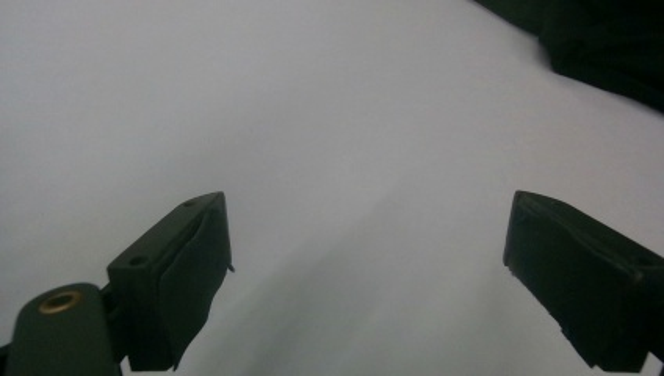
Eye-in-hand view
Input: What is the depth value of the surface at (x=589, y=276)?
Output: 6.8 centimetres
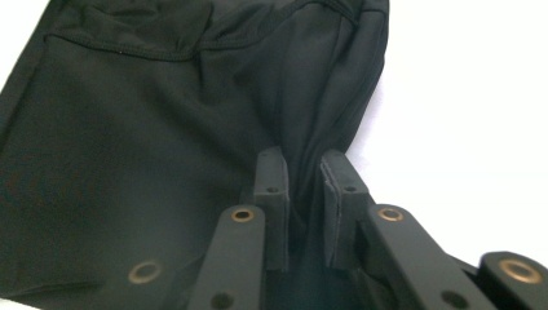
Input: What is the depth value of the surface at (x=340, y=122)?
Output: 12.0 centimetres
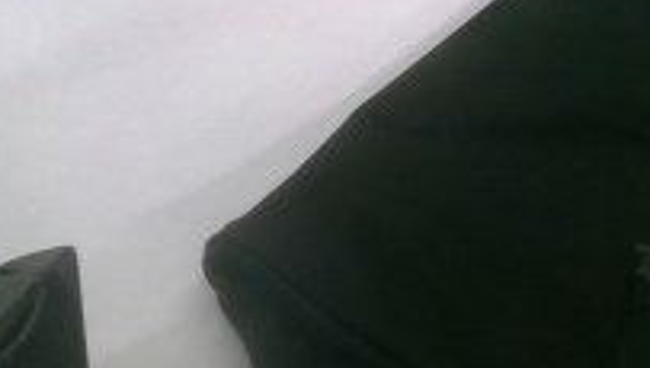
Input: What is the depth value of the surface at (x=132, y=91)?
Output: 15.4 centimetres
